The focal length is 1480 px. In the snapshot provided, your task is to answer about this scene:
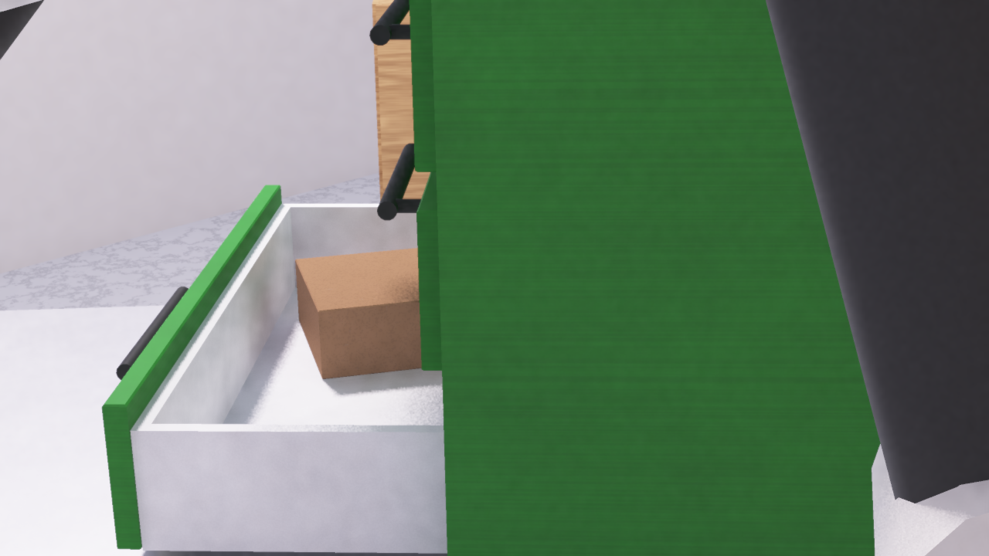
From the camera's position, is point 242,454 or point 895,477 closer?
point 895,477

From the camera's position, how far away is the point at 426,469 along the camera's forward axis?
70.7 centimetres

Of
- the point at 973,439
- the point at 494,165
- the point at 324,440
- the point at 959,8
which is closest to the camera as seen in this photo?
the point at 959,8

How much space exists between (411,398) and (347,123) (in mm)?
3904

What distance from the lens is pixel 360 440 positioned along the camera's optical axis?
70.4 centimetres

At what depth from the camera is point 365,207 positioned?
1.072 m

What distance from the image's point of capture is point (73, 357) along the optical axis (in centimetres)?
101.4

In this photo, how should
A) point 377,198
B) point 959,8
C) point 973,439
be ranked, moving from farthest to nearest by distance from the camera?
1. point 377,198
2. point 973,439
3. point 959,8

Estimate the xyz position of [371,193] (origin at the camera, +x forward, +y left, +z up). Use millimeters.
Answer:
(4639, 386, 265)

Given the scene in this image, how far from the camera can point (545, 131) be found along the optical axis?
627 mm

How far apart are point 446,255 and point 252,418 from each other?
270 millimetres

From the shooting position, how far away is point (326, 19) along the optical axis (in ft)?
15.029

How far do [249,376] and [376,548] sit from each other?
0.241 m

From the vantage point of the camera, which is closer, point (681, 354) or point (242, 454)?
point (681, 354)

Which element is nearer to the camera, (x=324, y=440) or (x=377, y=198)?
(x=324, y=440)

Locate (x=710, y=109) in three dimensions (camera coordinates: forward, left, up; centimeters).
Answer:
(62.0, -9.0, 7.1)

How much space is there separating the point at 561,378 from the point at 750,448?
0.301ft

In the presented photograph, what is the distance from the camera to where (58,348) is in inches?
40.60

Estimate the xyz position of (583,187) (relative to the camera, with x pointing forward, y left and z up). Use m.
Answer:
(0.634, -0.038, 0.039)

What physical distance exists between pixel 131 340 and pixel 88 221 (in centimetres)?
318.5

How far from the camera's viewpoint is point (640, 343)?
0.656 metres

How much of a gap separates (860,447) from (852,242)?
335 millimetres

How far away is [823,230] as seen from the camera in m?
0.635
